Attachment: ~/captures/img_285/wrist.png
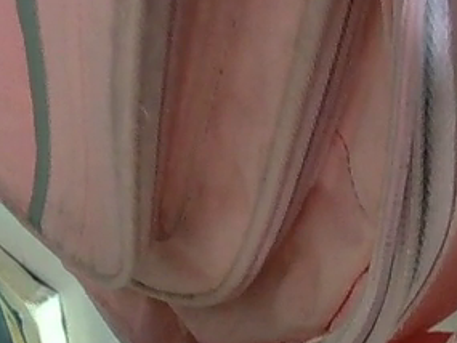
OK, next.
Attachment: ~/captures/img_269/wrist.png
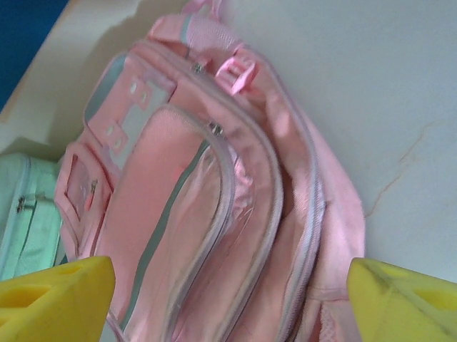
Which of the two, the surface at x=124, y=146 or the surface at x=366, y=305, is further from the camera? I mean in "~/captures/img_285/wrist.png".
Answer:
The surface at x=124, y=146, I'd say.
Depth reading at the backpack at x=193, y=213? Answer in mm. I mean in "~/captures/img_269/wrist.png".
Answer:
197 mm, roughly.
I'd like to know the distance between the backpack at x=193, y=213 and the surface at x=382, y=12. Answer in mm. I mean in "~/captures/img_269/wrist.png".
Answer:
roughly 247 mm
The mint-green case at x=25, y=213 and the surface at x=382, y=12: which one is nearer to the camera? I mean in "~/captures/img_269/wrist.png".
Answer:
The surface at x=382, y=12, by the look of it.
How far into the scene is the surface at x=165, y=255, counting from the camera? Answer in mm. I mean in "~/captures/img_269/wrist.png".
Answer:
About 218 mm from the camera.
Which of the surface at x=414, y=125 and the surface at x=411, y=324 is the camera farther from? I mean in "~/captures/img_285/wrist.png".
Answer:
The surface at x=411, y=324 is the farther one.
